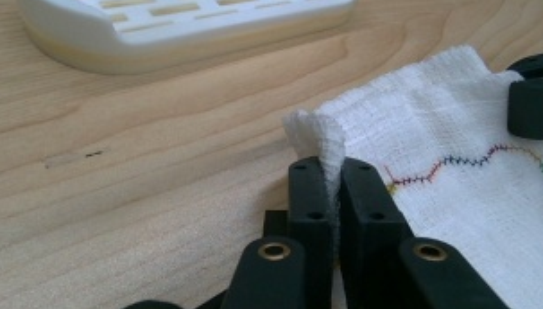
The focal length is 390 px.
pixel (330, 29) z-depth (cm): 21.0
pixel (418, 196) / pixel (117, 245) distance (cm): 9.3
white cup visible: nope
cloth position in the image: (465, 160)
